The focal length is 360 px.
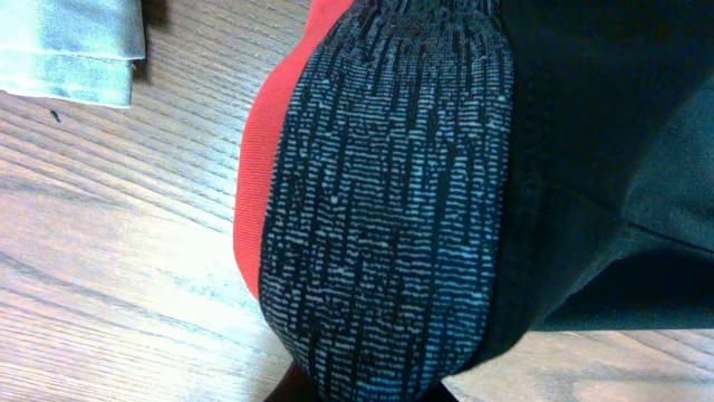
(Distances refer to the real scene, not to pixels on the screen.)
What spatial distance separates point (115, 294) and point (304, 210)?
199 mm

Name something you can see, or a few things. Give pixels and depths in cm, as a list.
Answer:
- pale folded cloth (67, 45): 11.2 cm
- grey waistband (389, 191): 6.4 cm

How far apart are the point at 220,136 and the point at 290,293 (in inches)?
4.68

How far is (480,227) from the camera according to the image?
0.062 metres

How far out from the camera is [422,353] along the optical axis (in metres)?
0.060

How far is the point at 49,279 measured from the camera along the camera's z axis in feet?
0.667

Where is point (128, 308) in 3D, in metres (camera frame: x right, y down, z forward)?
(-0.136, 0.063, 0.211)

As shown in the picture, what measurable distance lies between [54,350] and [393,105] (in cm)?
28.2

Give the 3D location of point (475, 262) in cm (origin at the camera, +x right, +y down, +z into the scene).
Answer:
(1.9, 1.0, 6.1)

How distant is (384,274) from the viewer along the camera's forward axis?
0.062 meters

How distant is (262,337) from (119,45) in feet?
0.550

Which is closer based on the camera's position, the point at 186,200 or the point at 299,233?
the point at 299,233

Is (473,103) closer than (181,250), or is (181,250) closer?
(473,103)

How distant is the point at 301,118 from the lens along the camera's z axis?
0.070 meters

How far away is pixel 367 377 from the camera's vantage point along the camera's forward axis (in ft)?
0.198

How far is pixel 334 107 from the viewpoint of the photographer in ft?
0.229

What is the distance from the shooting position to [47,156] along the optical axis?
0.556 feet

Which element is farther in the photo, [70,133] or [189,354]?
[189,354]
